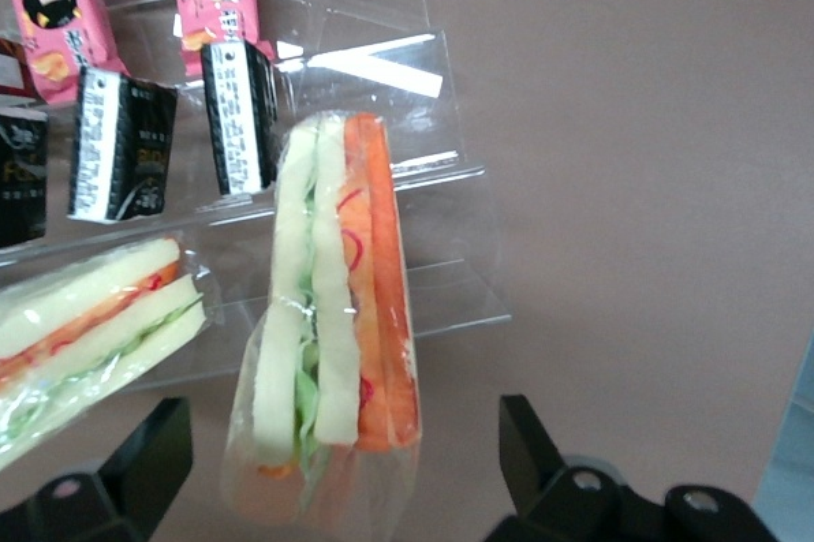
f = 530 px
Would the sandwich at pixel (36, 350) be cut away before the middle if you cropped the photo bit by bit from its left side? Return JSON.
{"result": "yes"}

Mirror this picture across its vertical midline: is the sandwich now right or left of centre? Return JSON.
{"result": "right"}

